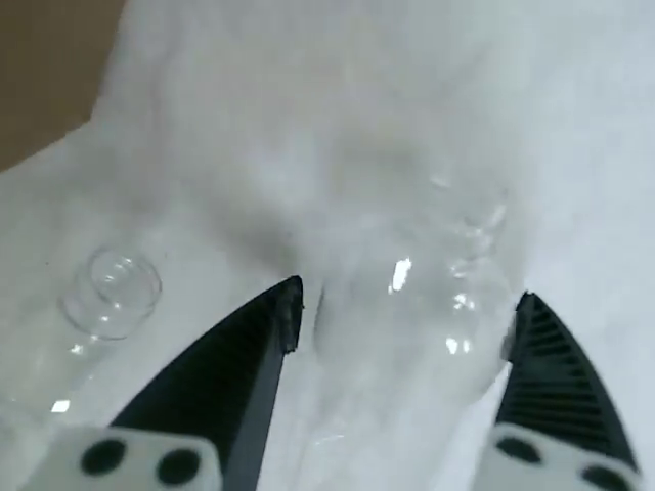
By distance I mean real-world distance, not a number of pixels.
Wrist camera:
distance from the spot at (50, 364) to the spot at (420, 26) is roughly 6.5 inches
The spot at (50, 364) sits 6.6 inches from the camera.
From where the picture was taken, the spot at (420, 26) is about 4.4 inches away.
